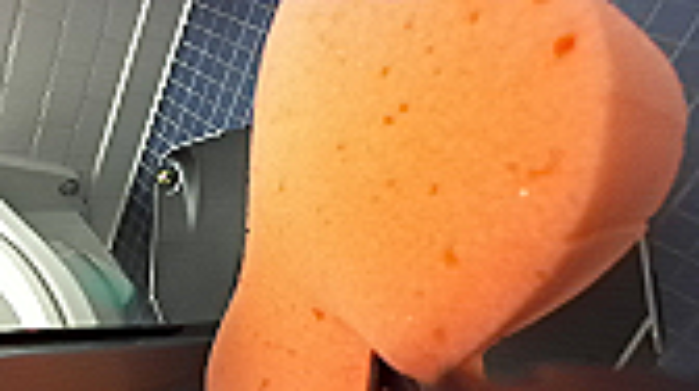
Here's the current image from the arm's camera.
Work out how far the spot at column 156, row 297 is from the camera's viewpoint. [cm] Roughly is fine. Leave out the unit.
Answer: 59
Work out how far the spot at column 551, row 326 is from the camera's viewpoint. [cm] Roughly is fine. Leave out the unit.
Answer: 34
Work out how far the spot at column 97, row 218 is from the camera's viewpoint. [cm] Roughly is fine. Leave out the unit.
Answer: 108
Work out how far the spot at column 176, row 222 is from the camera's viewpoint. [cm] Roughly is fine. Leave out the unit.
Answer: 59
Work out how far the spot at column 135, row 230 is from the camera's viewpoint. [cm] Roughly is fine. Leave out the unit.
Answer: 111
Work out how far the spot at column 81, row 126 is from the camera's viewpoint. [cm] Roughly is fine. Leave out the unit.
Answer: 92
